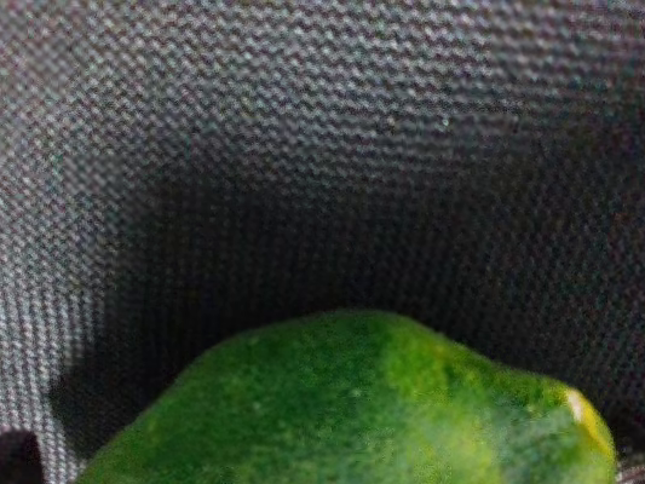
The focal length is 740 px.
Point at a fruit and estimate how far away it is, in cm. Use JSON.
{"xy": [347, 444], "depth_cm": 7.4}
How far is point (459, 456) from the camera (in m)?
0.076
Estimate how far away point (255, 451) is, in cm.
7.5
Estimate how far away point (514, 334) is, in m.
0.115
